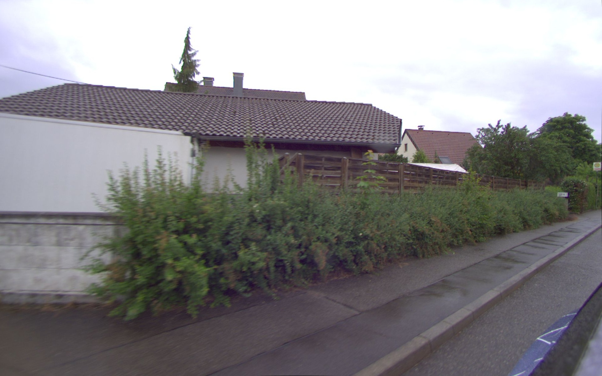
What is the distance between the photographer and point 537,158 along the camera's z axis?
16.5m

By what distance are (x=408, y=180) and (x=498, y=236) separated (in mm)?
3405

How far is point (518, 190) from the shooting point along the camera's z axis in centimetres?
1214

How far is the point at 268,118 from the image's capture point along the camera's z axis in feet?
28.6

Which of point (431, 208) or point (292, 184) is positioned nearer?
point (292, 184)

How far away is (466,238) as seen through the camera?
769cm

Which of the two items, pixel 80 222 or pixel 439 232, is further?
pixel 439 232

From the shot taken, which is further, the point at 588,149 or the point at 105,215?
the point at 588,149

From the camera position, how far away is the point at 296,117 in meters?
9.37

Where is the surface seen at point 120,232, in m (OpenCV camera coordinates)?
(-2.02, 0.53, 3.56)

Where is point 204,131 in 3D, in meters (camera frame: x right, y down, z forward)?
(-2.05, -1.13, 6.91)

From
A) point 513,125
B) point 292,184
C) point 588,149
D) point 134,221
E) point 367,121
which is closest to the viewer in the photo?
point 134,221

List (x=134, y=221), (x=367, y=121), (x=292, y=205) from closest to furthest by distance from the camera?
1. (x=134, y=221)
2. (x=292, y=205)
3. (x=367, y=121)

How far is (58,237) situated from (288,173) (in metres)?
3.26

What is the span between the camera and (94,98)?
9.15 meters

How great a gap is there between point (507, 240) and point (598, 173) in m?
29.9

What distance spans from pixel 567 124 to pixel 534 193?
1571 inches

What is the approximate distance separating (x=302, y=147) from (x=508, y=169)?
1451 centimetres

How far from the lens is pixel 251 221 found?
13.3 ft

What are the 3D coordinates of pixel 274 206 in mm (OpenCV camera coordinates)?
(-293, 288, 4144)

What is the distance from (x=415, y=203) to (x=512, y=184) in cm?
1055

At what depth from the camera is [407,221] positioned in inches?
235

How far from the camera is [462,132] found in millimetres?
39375
